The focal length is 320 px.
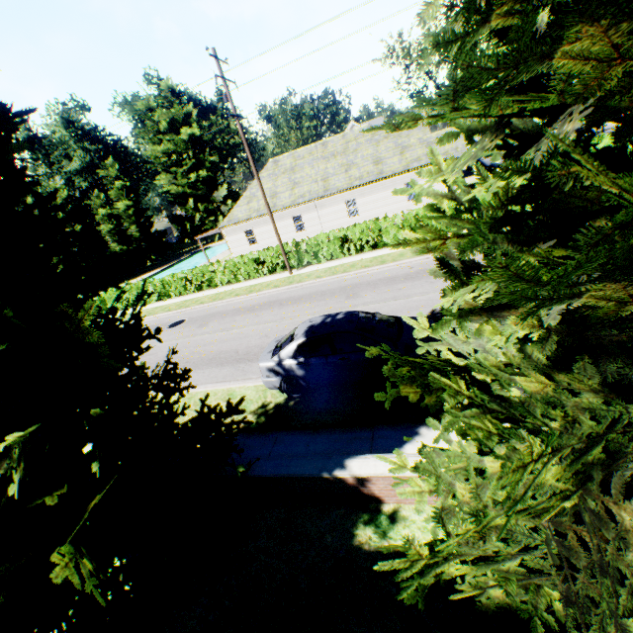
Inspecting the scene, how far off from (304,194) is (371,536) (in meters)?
27.1

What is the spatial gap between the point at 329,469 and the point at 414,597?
2861mm

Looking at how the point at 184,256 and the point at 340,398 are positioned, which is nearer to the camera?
the point at 340,398

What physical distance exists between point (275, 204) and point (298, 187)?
8.34 feet

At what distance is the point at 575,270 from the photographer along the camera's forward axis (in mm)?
1003

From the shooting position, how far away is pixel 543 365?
2129 mm

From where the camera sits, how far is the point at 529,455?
1442 millimetres

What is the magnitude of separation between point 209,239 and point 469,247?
69.8 metres

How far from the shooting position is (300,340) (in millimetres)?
7941

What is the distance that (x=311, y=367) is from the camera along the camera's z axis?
7.86 m

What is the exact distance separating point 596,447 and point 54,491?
445 centimetres

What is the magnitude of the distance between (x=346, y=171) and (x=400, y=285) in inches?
695

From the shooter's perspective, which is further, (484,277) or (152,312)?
(152,312)

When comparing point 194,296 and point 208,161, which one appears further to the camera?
point 208,161

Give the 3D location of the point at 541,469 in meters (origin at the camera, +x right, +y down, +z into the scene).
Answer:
(1.15, 0.78, 1.62)

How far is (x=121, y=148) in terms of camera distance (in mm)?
61844

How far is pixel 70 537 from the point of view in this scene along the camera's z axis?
280cm

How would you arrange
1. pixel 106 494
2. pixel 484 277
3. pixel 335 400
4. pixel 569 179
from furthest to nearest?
pixel 335 400 → pixel 106 494 → pixel 484 277 → pixel 569 179

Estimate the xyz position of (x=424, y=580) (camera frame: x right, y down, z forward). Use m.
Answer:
(0.75, 1.82, 2.18)

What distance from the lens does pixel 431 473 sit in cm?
238

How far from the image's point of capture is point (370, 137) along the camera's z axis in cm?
2770

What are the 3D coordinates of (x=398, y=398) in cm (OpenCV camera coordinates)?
(187, 187, 725)

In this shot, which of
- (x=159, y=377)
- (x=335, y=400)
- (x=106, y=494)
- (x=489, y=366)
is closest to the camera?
(x=489, y=366)
